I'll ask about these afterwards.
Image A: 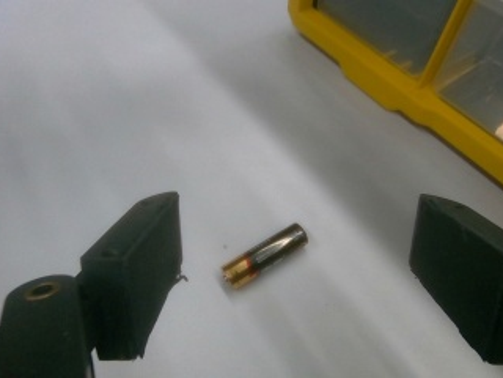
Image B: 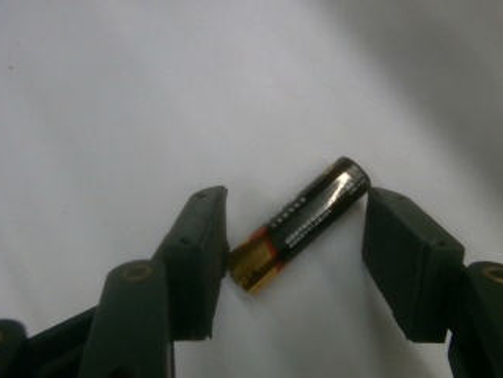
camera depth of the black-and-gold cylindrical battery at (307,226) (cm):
10
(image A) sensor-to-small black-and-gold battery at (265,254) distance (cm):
18
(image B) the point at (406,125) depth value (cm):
11
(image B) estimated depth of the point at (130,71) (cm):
13
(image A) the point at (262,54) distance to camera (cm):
29
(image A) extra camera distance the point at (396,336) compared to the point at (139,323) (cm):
10
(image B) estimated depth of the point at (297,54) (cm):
12
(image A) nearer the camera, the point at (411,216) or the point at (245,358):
point at (245,358)
